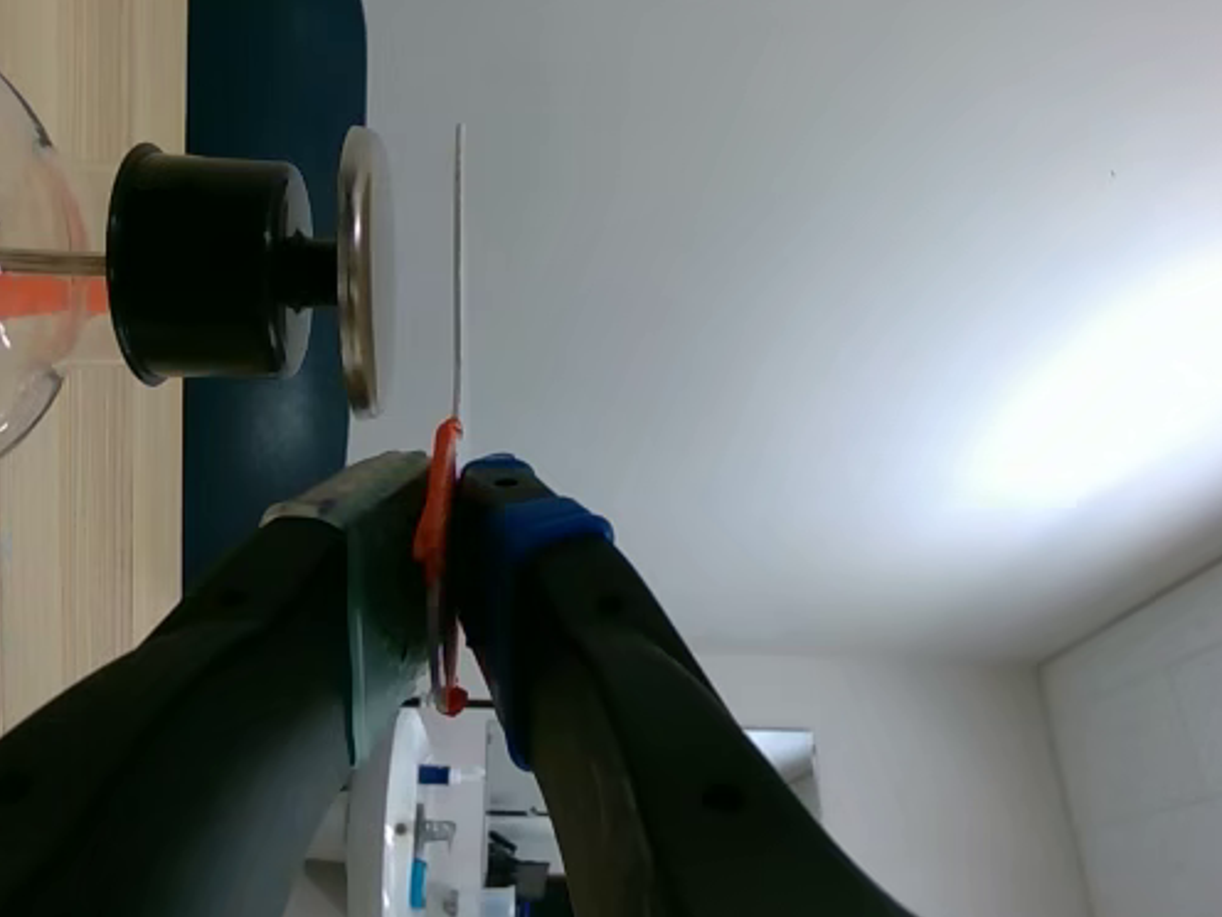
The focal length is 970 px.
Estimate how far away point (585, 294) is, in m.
1.354
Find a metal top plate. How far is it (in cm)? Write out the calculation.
Location: (358, 274)
Opposite edges: (364, 126), (364, 415)
Apparent size = 415 − 126 = 289 px
Real size ≈ 4.5 cm
Depth = focal length × real size ÷ apparent size = 970 × 4.5 ÷ 289 = 15.1 cm
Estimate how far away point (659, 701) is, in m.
0.077
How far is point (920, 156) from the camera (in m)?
1.130
